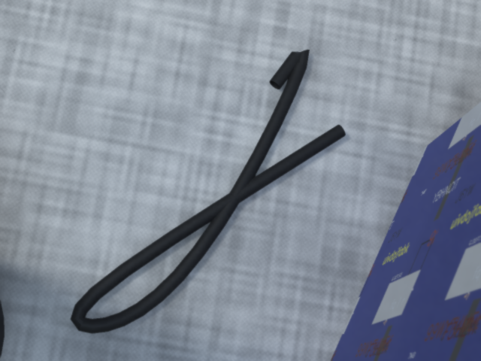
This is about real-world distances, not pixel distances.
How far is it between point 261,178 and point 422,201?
0.075 m

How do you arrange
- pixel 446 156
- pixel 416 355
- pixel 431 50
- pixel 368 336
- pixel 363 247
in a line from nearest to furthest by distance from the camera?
pixel 416 355
pixel 368 336
pixel 446 156
pixel 363 247
pixel 431 50

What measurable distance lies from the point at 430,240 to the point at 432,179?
0.054 metres

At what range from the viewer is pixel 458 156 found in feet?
1.242

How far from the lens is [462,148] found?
379 mm

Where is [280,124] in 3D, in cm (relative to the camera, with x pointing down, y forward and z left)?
(-2.6, 44.2, -1.9)

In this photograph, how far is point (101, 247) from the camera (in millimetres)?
421

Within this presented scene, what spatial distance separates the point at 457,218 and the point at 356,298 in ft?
0.354

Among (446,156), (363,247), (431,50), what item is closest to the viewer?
(446,156)

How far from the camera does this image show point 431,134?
45.7 cm

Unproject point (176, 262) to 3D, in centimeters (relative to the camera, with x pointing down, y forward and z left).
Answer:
(3.7, 42.4, 2.9)

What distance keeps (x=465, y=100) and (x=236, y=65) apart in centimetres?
11.4

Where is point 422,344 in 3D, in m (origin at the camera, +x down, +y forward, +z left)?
(0.052, 0.301, -0.058)

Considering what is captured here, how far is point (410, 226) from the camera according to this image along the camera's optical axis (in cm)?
40.1

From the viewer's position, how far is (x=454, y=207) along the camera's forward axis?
0.347 meters

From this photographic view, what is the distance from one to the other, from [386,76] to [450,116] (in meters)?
0.037

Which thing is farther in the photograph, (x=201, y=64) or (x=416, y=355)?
(x=201, y=64)

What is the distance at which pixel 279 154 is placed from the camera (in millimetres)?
443

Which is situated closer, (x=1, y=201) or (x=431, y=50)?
(x=1, y=201)

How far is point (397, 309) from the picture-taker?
1.156 feet

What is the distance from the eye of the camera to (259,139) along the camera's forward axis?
1.441ft

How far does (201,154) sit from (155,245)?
4.9 cm

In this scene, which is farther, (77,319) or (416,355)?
(77,319)
